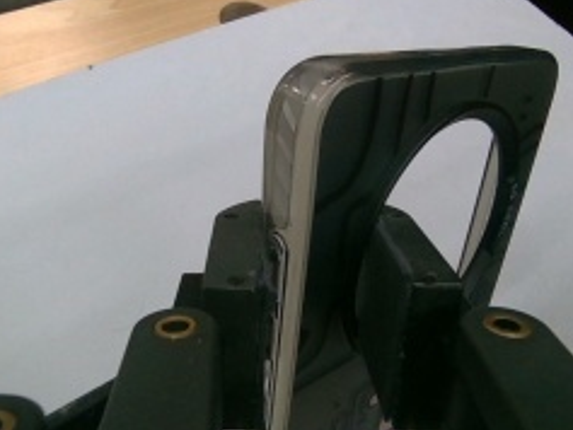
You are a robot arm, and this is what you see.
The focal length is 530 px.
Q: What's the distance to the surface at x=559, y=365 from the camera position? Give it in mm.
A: The depth is 67 millimeters.
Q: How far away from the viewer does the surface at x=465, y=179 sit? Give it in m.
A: I'd say 0.368 meters.
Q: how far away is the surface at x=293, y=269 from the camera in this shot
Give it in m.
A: 0.085 meters or so.
